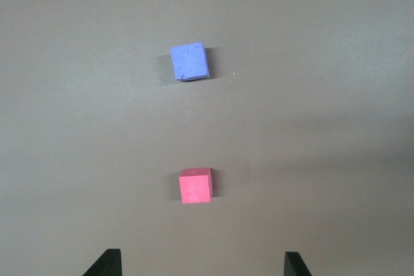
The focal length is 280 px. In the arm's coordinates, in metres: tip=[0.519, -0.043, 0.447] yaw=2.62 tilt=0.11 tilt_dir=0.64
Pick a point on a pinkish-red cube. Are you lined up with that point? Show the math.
Pinkish-red cube: at (195, 186)
Where the gripper would land: (225, 152)
Offset right in the image ≈ -0.058 m
Offset up in the image ≈ -0.060 m
Image right, in the arm's axes = (cos(yaw), sin(yaw)) = (cos(2.62), sin(2.62)) = (-0.867, 0.498)
Image up, in the arm's axes = (-sin(yaw), cos(yaw)) = (-0.498, -0.867)
Move = offset right × image right + offset up × image up = -0.058 × (-0.867, 0.498) + (-0.060) × (-0.498, -0.867) = (0.080, 0.023) m
Goal = tip + move = (0.519, -0.043) + (0.080, 0.023) = (0.599, -0.020) m
Length of the move = √(0.080² + 0.023²) = 0.083 m
Lined up (within 0.02 m)? 0.083 ≥ 0.02, so no
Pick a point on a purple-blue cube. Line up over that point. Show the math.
Purple-blue cube: at (188, 60)
Where the gripper would land: (225, 152)
Offset right in the image ≈ -0.061 m
Offset up in the image ≈ 0.183 m
Image right, in the arm's axes = (cos(yaw), sin(yaw)) = (cos(2.62), sin(2.62)) = (-0.867, 0.498)
Image up, in the arm's axes = (-sin(yaw), cos(yaw)) = (-0.498, -0.867)
Move = offset right × image right + offset up × image up = -0.061 × (-0.867, 0.498) + 0.183 × (-0.498, -0.867) = (-0.038, -0.189) m
Goal = tip + move = (0.519, -0.043) + (-0.038, -0.189) = (0.481, -0.232) m
Length of the move = √((-0.038)² + (-0.189)²) = 0.193 m
Lined up before the move (within 0.02 m)? 0.193 ≥ 0.02, so no
